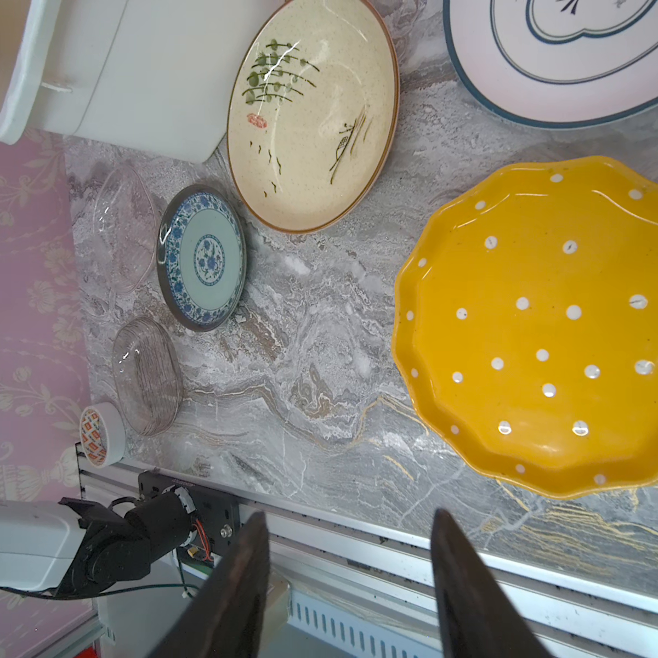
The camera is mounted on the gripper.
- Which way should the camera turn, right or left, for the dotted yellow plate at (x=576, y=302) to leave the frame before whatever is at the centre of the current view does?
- Left
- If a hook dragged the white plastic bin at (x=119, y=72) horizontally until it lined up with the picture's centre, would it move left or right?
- Right
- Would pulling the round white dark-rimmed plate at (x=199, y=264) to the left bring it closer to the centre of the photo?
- No
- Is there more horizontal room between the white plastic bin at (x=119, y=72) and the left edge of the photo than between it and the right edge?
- No
